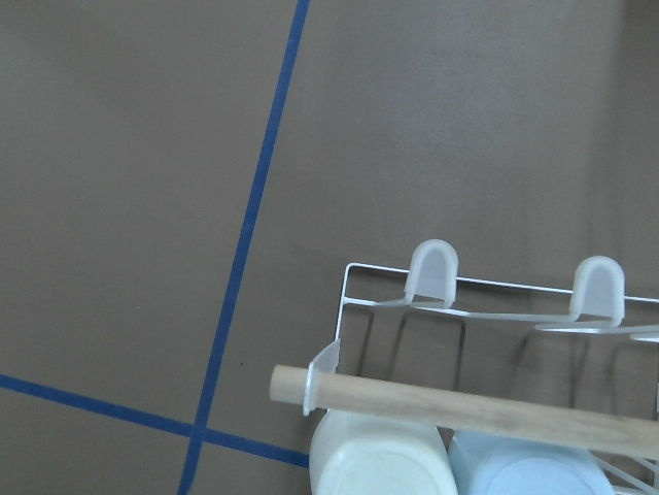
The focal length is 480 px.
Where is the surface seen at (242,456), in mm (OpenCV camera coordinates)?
(-65, 155, 352)

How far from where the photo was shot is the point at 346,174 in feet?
1.214

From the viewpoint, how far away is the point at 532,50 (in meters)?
0.367

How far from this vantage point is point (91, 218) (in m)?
0.387

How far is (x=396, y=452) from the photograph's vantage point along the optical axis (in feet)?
0.625

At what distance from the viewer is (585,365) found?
335 mm

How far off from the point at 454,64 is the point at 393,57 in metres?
0.048

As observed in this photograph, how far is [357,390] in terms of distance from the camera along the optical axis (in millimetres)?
180

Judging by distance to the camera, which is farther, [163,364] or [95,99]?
[95,99]

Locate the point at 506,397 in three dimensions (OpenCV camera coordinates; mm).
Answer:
(124, 107, 336)

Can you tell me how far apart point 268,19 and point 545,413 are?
35.5 centimetres

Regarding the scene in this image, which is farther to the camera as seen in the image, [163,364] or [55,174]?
[55,174]

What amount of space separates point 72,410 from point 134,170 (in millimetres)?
194

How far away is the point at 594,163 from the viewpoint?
0.352 metres

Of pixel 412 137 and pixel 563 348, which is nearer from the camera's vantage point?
pixel 563 348

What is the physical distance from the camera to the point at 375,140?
37.1 cm

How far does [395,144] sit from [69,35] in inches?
11.71

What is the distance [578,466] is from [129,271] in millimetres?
328

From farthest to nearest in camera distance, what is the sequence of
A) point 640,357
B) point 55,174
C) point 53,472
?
point 55,174
point 53,472
point 640,357

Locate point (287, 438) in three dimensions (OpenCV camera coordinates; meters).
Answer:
(-0.032, 0.141, 0.350)

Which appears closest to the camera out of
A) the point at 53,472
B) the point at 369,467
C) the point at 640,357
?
the point at 369,467

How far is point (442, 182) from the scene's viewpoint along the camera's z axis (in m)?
0.362

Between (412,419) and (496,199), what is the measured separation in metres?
0.225
